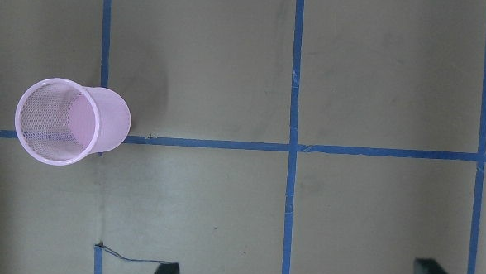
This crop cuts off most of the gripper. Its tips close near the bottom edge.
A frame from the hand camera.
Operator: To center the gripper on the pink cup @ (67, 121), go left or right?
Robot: Left
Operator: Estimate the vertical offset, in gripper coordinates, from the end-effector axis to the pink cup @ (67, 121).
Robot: Up by 1.3 in
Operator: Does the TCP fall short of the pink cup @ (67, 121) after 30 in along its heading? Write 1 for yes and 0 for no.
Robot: 0
